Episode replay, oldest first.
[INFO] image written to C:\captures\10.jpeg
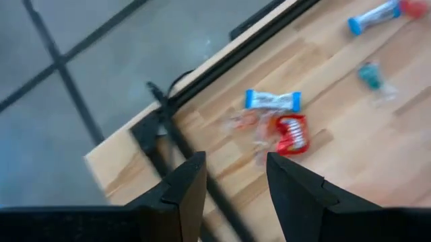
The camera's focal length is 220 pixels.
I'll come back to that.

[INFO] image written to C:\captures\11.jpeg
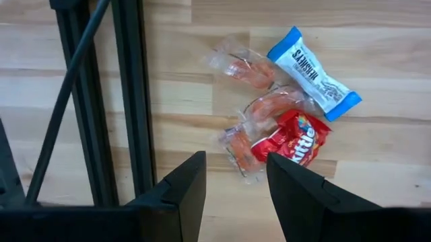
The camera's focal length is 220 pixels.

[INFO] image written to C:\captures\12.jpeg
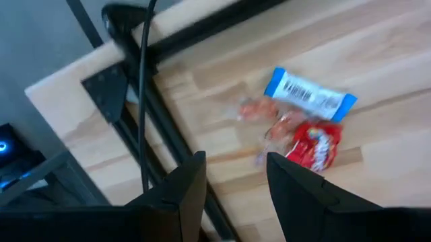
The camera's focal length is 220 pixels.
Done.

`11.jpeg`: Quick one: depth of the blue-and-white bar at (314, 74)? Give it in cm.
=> 19.4 cm.
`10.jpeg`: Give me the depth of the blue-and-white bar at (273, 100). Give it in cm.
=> 36.6 cm.
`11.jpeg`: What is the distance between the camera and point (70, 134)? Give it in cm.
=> 25.6 cm.
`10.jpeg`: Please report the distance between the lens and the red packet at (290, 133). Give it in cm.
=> 34.2 cm.
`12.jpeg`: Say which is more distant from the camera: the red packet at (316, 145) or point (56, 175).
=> Point (56, 175).
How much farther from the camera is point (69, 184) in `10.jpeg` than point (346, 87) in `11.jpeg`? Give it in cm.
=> 114.0 cm.
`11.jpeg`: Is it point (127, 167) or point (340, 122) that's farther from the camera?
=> Point (127, 167).
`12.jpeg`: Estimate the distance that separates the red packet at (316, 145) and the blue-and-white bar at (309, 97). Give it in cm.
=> 5.3 cm.
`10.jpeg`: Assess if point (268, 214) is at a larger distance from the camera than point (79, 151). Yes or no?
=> No.
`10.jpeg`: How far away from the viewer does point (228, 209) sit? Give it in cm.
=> 35.6 cm.
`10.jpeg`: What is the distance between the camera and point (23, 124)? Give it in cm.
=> 147.8 cm.
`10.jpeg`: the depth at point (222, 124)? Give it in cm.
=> 39.1 cm.
